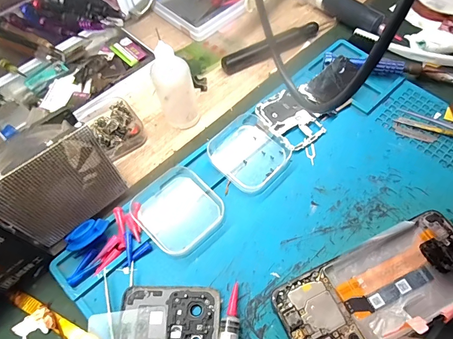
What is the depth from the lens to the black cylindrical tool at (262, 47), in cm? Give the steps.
Edges: (222, 68), (319, 26)
Real size across the line of sight ~ 12.0 cm
Size in pixels = sqrt((319 - 222)**2 + (68 - 26)**2) = 106 px
Focal length ~ 310 px
Distance = focal length * real size / size in pixels = 310 * 12.0 / 106 = 35.1 cm
